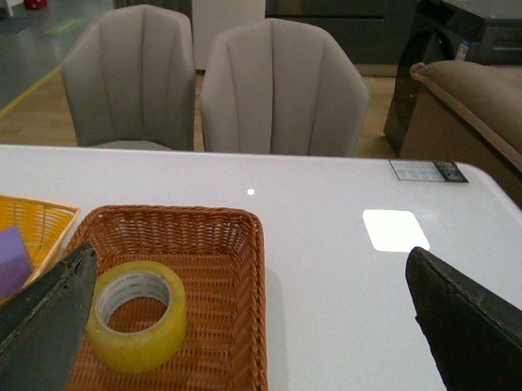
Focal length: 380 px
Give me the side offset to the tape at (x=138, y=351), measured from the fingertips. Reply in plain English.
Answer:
0.090m left or so.
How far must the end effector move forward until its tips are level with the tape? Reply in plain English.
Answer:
Around 0.155m forward.
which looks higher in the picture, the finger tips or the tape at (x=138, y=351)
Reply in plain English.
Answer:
The finger tips are higher in the picture.
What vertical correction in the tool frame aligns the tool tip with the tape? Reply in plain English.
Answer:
Just 0.269m down.
